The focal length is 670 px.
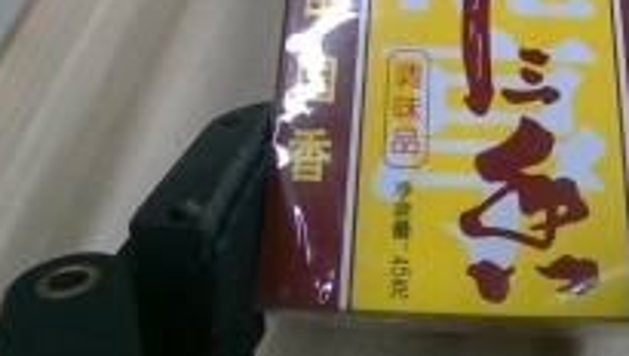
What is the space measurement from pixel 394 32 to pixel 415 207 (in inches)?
0.88

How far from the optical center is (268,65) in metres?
0.14

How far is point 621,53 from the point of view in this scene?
7.6cm

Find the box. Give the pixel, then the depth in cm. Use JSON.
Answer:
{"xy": [483, 47], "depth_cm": 7.9}

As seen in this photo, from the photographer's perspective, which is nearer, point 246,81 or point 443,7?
point 443,7

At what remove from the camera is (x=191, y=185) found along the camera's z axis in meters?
0.07

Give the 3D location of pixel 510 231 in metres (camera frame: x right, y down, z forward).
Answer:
(0.022, 0.006, 0.073)

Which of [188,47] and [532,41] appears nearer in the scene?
[532,41]

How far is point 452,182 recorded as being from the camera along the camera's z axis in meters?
0.07

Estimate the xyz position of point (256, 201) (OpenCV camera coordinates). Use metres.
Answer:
(-0.006, 0.002, 0.077)

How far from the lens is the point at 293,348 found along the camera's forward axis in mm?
119

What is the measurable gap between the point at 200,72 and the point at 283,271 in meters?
0.07

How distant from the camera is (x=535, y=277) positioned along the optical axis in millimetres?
71

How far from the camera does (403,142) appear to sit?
3.05 inches

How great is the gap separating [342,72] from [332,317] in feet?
0.10

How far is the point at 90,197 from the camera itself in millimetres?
130

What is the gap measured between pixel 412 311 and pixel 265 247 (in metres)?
0.02

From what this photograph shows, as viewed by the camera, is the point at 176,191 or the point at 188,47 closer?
the point at 176,191
